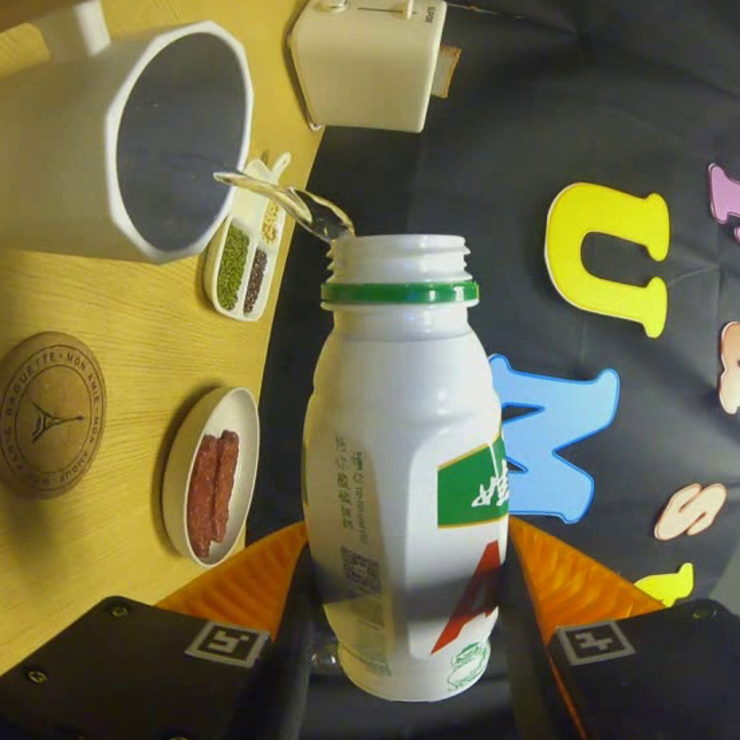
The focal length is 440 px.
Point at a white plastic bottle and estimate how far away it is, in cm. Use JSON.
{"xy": [402, 417], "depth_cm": 9.1}
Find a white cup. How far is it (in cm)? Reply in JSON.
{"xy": [75, 153], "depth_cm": 6.6}
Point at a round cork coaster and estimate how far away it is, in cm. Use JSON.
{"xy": [46, 401], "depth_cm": 16.3}
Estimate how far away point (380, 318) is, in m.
0.10
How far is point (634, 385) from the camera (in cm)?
81.2
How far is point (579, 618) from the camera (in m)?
0.08
